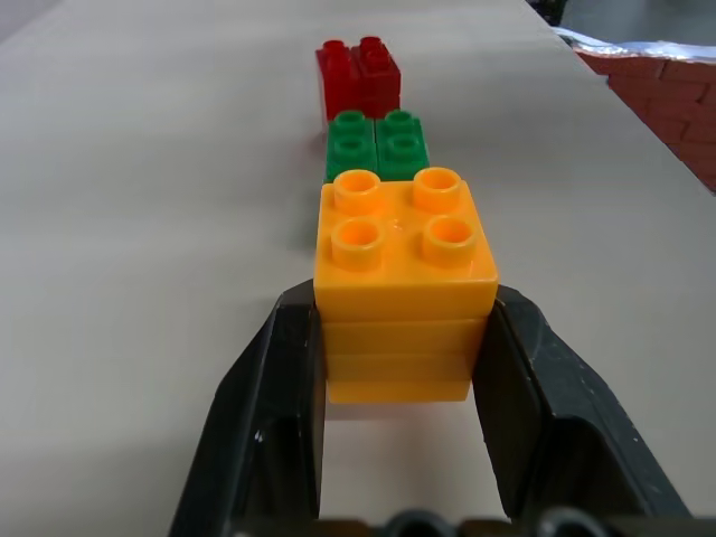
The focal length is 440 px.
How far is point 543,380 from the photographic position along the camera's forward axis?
0.064 metres

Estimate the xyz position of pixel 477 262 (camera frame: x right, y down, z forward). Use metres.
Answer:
(0.021, -0.001, 0.078)

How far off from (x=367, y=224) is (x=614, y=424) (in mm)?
49

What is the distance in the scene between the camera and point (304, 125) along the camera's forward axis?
8.37 inches

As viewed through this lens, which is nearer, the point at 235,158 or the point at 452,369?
the point at 452,369

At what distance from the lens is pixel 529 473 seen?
0.067 m

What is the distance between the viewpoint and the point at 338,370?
93 millimetres

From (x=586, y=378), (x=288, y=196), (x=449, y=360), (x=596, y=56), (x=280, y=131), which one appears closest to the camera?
(x=586, y=378)

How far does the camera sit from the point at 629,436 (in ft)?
0.197

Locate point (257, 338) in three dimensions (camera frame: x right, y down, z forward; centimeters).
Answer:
(-1.7, 1.2, 7.5)

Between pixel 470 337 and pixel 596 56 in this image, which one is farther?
pixel 596 56

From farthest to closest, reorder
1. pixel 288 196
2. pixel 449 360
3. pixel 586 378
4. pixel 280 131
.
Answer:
1. pixel 280 131
2. pixel 288 196
3. pixel 449 360
4. pixel 586 378

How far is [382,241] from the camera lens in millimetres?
76

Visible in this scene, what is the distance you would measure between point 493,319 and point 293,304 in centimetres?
3.6

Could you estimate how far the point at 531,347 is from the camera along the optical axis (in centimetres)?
6.9

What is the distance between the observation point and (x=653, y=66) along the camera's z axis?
3.227 feet

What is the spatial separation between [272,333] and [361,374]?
0.028 meters

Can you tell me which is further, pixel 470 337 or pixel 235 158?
pixel 235 158

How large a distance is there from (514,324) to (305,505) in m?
0.045

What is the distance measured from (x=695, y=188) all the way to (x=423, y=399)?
0.481 ft

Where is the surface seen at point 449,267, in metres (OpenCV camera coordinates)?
(0.016, 0.000, 0.076)

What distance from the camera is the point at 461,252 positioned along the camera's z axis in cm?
7.5
